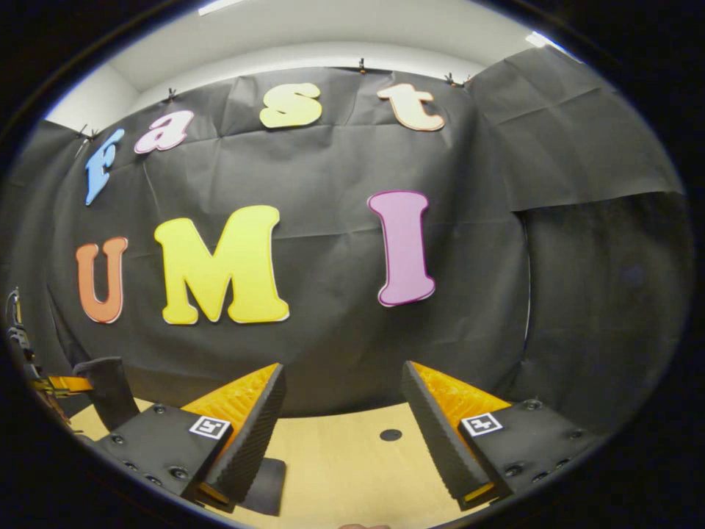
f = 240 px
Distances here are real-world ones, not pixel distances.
the point at <293, 308>–the point at <342, 298> distance: 5.1 inches
depth order the point at <370, 411> vs the point at <497, 156> - farther: The point at <497, 156>
the point at <342, 298> observed depth: 23.6 inches
sensor-to-point at <293, 308> distance: 22.6 inches
estimated depth of the point at <457, 134>: 27.4 inches
measured depth of the point at <288, 135>: 24.8 inches
the point at <213, 201> distance from viewpoint: 22.0 inches
